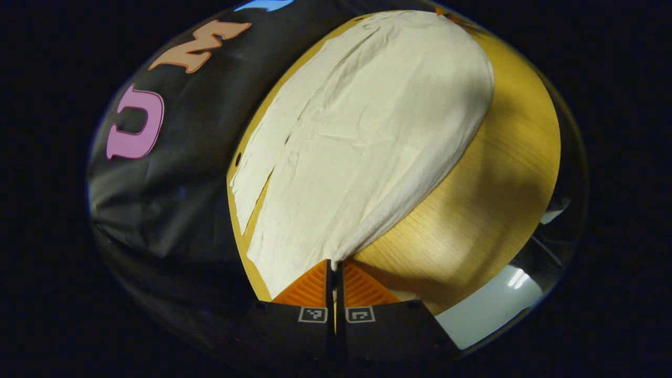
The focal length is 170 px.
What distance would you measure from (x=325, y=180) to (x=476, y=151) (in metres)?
0.148

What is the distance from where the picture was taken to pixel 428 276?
9.5cm

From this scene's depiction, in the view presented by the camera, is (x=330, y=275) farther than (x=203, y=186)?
No

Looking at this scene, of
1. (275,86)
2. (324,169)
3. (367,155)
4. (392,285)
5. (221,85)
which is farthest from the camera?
(275,86)

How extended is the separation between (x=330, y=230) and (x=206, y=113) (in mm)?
618

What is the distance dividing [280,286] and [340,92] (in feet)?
1.075

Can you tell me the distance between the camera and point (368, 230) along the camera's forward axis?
0.422 feet

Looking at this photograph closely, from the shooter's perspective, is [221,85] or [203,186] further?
[203,186]

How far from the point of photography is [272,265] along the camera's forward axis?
22.7 cm

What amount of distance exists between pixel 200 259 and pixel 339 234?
81.5 centimetres

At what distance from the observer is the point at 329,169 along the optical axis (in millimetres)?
178

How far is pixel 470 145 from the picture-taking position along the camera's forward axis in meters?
0.091

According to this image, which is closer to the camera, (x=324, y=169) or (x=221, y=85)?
(x=324, y=169)

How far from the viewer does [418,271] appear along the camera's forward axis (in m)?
0.102

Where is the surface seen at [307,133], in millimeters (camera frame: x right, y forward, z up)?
(-40, 224, 96)

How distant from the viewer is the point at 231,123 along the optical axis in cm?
49.6

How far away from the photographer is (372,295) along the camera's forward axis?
3.30 inches

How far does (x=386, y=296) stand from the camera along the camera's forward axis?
0.262 ft

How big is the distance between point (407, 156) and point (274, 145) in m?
0.261

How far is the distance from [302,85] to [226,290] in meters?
0.820

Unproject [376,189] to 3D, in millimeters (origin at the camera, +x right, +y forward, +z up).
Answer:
(33, 134, 3)

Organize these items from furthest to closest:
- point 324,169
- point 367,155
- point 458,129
point 324,169 > point 367,155 > point 458,129

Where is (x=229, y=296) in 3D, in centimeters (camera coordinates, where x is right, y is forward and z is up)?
(-41.3, 43.2, -46.2)
